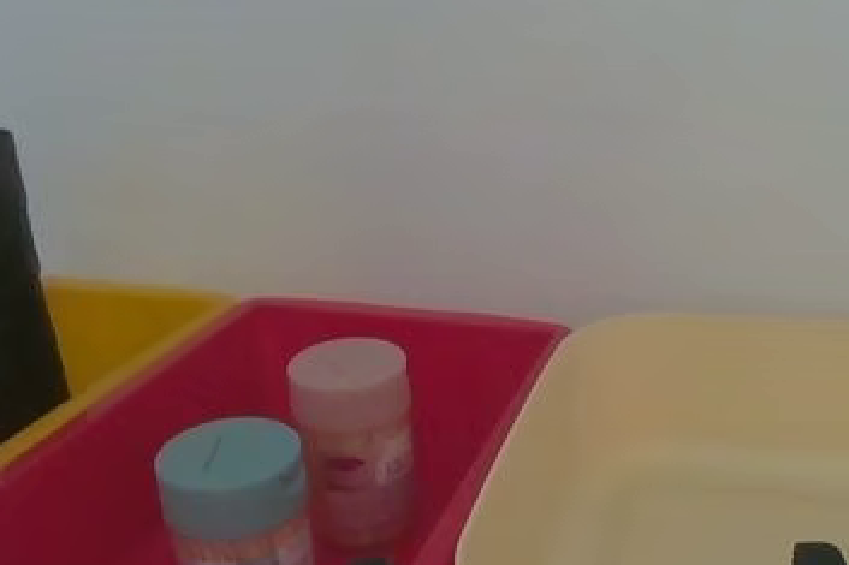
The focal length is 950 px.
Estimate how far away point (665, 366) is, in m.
0.456
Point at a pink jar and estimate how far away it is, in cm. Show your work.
Location: (347, 383)
Opposite edges: (347, 339), (356, 546)
Span in the image = √((356 − 347)² + (546 − 339)²) = 207 px
Real span ≈ 8.7 cm
Depth = focal length × real span / span in the image = 950 × 8.7 / 207 = 39.9 cm
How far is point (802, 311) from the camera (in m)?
0.502
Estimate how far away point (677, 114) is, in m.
0.472
